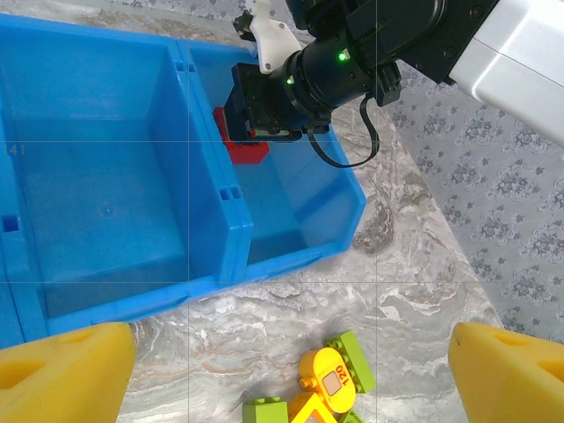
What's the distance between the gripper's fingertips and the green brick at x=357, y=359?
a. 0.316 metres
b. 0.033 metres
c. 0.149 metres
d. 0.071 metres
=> a.
